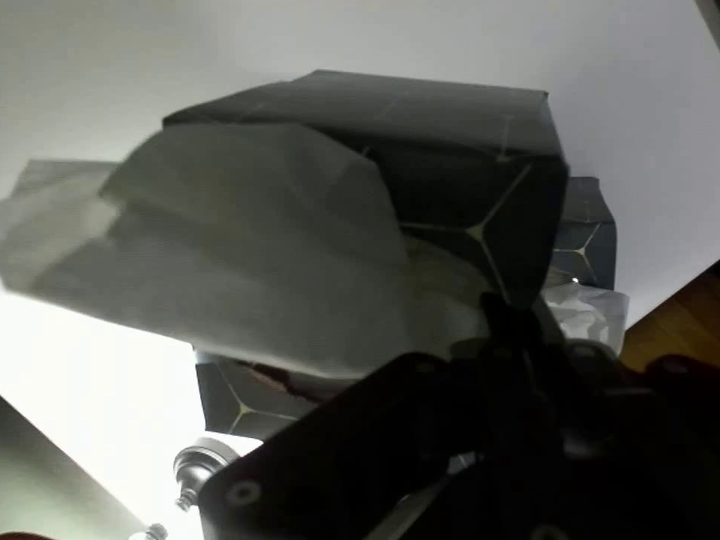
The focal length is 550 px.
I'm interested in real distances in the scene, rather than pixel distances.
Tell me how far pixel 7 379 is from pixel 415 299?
761 millimetres

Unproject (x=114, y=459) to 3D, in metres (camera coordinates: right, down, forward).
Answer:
(-0.310, 0.241, 0.730)

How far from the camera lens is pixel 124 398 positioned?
0.69 m

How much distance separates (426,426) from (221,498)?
50 mm

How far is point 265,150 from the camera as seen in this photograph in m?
0.16

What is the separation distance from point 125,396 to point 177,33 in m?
0.42

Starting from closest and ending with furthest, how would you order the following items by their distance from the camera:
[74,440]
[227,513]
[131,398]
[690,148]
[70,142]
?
[227,513] < [690,148] < [70,142] < [131,398] < [74,440]

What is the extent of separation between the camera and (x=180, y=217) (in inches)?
6.07

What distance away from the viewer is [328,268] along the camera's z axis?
5.98 inches

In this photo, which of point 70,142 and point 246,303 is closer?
point 246,303

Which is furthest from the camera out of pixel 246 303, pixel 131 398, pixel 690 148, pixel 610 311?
pixel 131 398

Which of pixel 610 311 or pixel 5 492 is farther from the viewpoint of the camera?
pixel 5 492

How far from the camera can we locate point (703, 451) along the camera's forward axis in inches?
3.30

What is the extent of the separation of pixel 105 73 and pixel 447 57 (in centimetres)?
32.6

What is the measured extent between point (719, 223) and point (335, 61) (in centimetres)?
32.8

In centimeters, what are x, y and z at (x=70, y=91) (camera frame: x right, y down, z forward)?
(-27.9, -17.3, 56.0)

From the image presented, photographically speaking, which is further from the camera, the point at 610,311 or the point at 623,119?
the point at 623,119

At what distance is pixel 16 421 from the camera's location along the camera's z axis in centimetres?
77.1

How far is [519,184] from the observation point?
0.490 feet

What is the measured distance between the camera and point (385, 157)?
0.16 metres

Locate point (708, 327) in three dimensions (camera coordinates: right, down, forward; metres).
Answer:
(0.718, 0.118, 1.078)

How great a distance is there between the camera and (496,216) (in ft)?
0.50

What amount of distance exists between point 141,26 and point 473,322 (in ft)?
1.57
